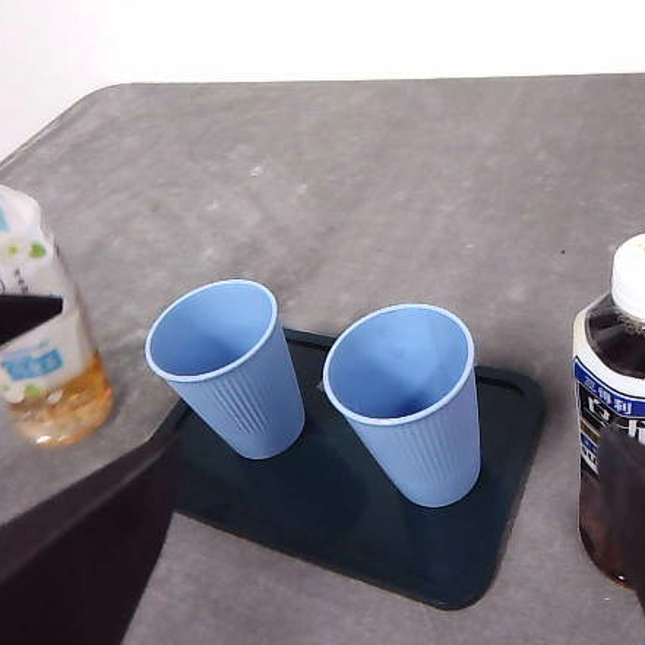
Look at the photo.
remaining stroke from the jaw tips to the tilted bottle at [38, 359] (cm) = 28
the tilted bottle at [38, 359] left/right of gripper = left
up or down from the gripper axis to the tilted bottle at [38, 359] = down
